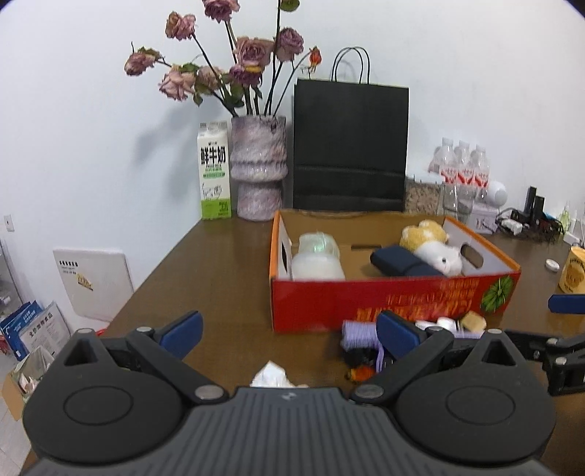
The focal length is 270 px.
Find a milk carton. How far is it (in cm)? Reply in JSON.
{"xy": [214, 172], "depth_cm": 60.9}
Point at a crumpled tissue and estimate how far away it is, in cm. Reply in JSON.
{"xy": [272, 375], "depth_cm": 22.2}
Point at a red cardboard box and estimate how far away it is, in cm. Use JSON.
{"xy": [384, 298], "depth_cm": 26.7}
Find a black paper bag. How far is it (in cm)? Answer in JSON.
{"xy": [349, 145], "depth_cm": 56.2}
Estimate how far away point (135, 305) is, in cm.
32.6
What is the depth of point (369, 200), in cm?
60.3
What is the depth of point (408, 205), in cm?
61.2
